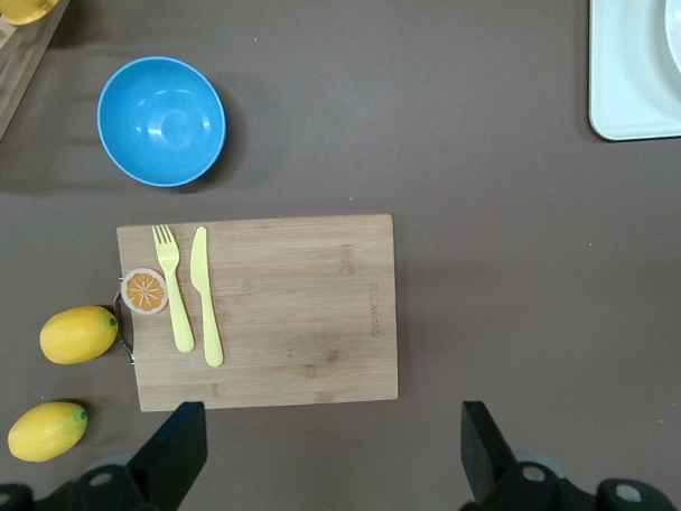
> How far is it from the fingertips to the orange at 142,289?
439 mm
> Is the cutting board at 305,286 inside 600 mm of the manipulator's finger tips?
Yes
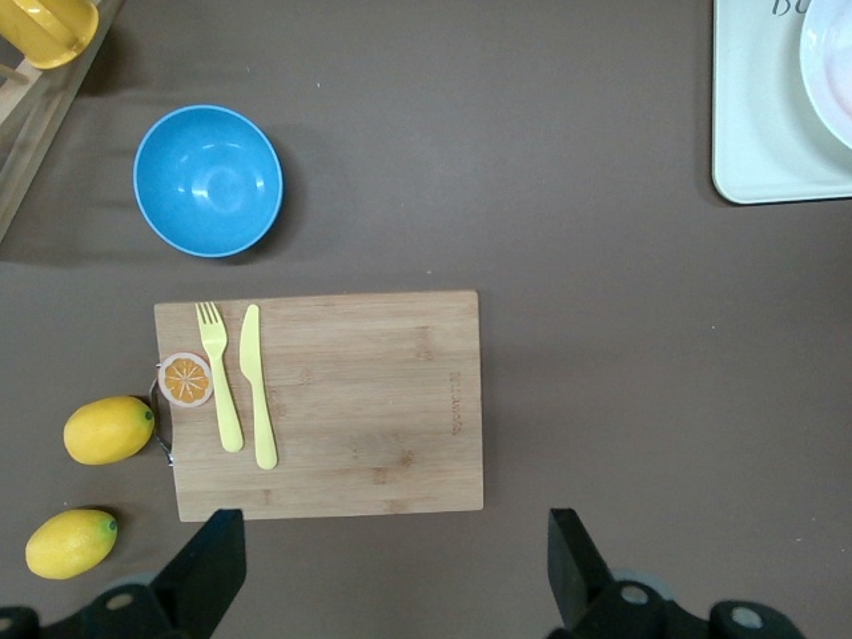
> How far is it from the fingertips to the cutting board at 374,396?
376 mm
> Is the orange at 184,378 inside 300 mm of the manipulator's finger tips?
No
